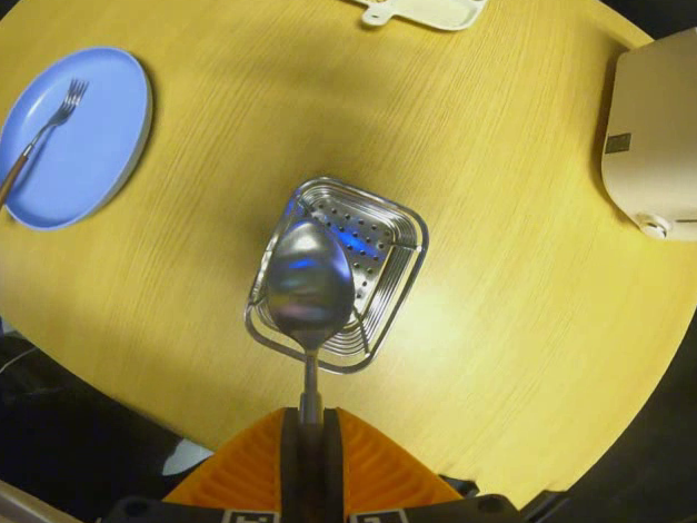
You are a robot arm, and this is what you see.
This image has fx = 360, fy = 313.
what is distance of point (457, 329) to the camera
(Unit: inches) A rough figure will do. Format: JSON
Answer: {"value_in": 11}
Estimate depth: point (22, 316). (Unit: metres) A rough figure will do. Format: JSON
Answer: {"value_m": 0.27}
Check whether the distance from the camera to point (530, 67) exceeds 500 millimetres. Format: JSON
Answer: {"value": false}
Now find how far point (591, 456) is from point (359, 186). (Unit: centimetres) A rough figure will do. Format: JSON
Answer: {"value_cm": 41}
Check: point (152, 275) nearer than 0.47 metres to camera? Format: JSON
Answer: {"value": true}
